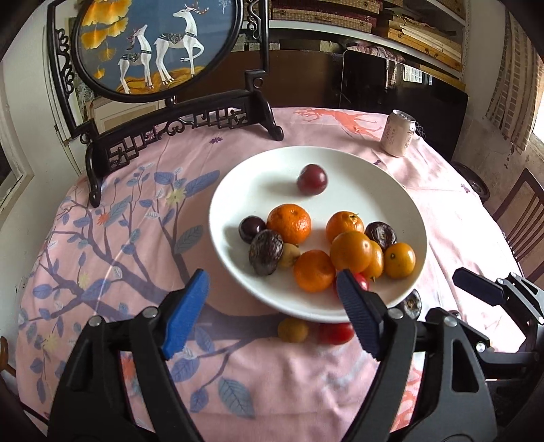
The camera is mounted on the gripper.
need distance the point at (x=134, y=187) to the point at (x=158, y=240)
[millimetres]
I get 138 millimetres.
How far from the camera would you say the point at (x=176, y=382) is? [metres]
Looks like 0.126 metres.
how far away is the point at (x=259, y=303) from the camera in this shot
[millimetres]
Its depth is about 185 millimetres.
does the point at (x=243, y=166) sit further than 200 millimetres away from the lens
yes
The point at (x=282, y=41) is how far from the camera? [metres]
Roughly 0.915 metres from the viewpoint.
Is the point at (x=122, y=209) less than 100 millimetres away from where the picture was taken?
no
